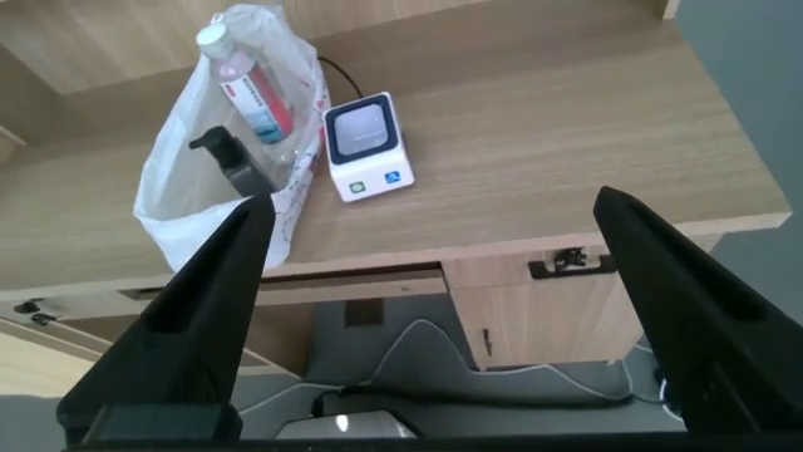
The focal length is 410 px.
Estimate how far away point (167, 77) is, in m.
0.835
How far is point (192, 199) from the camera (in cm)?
48.5
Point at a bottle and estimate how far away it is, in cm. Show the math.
Pixel: (241, 168)
Edges: (225, 175), (247, 151)
Apparent size = sqrt((247 - 225)^2 + (175 - 151)^2) = 33 px
Physical size: about 3.7 cm
Depth = focal length * physical size / apparent size = 410 * 3.7 / 33 = 46.0 cm
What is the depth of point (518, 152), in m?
0.520
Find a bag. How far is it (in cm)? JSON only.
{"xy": [188, 199], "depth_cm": 48.0}
